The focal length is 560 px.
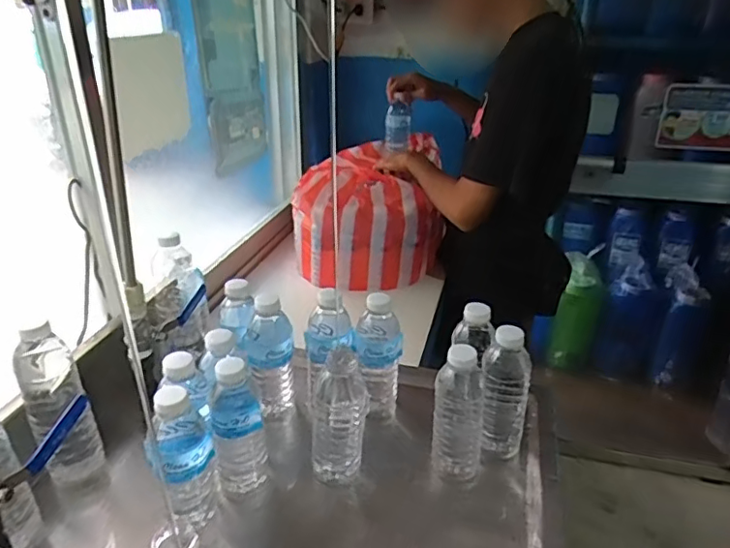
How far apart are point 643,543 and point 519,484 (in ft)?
3.87

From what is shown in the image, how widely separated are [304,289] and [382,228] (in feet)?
0.85

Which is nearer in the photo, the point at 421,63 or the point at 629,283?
the point at 421,63

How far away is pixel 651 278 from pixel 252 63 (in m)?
1.79

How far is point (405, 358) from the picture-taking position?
116.8cm

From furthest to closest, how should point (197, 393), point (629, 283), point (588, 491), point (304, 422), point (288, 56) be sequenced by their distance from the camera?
point (629, 283) → point (588, 491) → point (288, 56) → point (304, 422) → point (197, 393)

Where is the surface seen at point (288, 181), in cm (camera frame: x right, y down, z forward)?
(-20.5, -24.9, 150.5)

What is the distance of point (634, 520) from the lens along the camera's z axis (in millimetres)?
1646

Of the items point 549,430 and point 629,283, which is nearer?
point 549,430

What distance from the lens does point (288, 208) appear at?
119.3 cm

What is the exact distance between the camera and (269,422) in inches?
29.63

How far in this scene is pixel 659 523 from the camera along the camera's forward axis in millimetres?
1658

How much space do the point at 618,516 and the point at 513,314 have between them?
35.69 inches

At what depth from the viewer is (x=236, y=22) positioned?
43.05 inches

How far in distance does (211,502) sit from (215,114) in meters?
0.71

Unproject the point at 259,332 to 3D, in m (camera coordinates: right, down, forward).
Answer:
(-0.139, 0.078, 0.742)

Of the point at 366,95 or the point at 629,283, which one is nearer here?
the point at 366,95

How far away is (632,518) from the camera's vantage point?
1.65 meters

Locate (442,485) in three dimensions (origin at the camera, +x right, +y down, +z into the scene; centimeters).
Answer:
(9.5, 25.7, 67.8)

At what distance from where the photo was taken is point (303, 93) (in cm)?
139.7

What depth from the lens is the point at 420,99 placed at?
125.6 cm

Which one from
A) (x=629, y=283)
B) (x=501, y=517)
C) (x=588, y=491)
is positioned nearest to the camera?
(x=501, y=517)

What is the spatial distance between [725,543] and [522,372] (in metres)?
1.51
